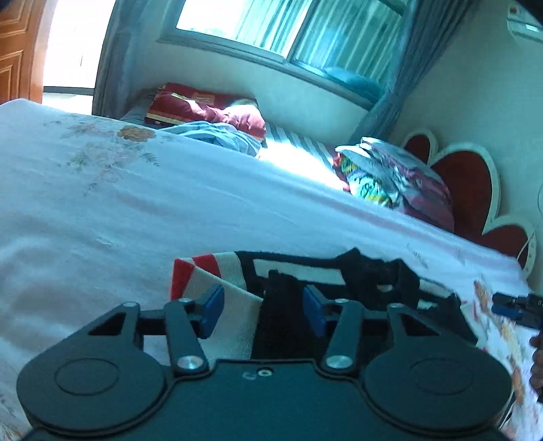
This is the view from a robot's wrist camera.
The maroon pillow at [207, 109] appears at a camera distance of 118.7 cm.
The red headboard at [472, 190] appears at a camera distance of 115.6 cm.
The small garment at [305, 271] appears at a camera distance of 26.2 cm.
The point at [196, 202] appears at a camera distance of 28.2 cm.
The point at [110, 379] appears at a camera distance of 4.7 cm.
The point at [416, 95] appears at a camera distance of 152.9 cm.
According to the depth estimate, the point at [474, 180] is 114.2 cm from the camera.
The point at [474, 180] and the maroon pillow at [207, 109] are 162.0 cm apart.
